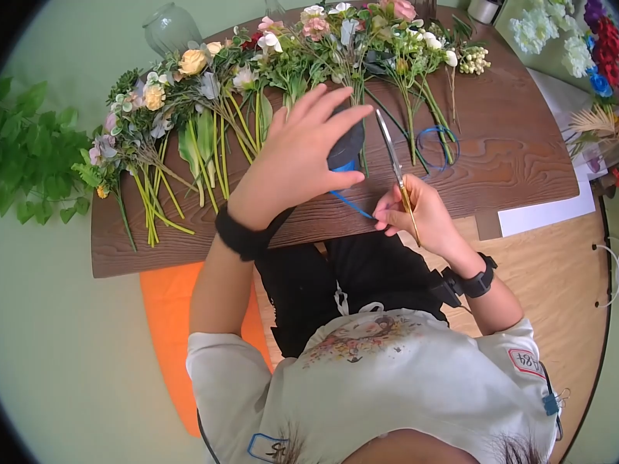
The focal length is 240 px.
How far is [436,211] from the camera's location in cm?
23.3

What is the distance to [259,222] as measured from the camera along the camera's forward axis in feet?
0.635

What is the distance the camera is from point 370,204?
323 mm

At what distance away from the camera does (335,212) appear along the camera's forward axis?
1.104 ft

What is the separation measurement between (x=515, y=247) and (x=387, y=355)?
127.4cm

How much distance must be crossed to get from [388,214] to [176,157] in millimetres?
413

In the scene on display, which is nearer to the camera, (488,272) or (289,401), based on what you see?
(289,401)

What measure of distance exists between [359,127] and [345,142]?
2.6 cm

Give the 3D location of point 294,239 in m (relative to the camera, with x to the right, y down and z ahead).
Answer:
(-0.022, 0.010, 0.339)

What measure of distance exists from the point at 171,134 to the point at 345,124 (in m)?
0.396

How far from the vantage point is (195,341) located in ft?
0.769

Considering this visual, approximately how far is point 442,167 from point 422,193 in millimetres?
125

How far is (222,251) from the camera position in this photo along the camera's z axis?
229 mm

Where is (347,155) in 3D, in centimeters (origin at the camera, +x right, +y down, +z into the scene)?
(4.0, -8.1, 24.3)

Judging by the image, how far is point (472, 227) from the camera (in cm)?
99.7

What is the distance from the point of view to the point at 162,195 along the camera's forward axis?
1.306 ft

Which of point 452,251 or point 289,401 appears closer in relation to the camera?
point 289,401

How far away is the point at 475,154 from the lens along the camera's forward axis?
31.1 centimetres

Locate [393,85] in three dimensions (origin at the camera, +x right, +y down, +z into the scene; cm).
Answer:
(14.1, -25.8, 34.2)

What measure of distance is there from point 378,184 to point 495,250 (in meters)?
1.081
